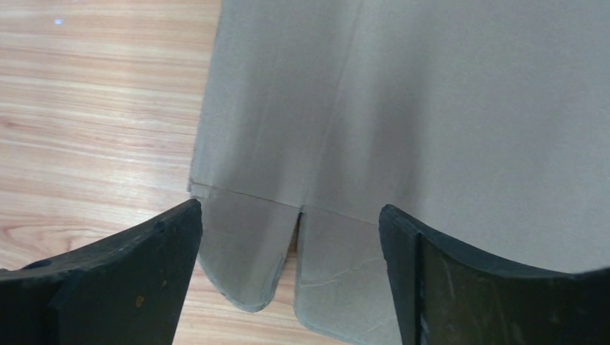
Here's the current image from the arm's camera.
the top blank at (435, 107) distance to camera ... 6 inches
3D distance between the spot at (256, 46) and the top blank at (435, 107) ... 3 inches
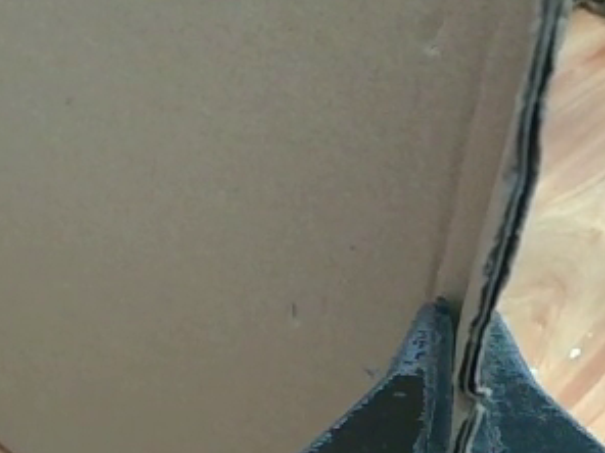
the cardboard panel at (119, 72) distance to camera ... 7 inches
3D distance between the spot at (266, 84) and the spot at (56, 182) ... 3 inches
